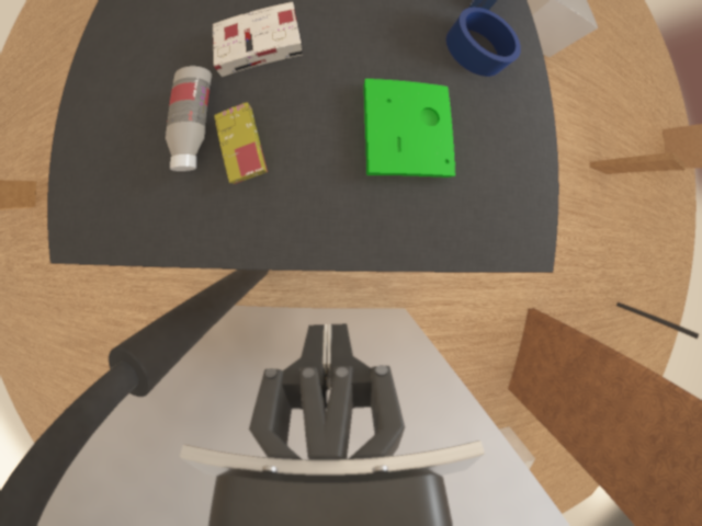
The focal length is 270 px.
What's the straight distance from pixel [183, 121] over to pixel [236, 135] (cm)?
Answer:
6.3
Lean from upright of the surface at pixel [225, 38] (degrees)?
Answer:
90
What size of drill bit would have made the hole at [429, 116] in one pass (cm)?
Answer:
2.4
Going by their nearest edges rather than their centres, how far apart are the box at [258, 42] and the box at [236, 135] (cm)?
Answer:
5.9
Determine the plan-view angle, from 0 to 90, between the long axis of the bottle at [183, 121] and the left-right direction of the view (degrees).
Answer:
90
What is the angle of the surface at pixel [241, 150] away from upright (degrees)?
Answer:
90
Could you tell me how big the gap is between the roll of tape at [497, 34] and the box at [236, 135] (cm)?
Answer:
26.7
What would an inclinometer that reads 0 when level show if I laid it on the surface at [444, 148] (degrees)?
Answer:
0
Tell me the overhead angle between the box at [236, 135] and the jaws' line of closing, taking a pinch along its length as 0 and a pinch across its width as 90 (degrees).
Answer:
77
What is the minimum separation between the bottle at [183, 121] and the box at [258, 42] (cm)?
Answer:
0.8
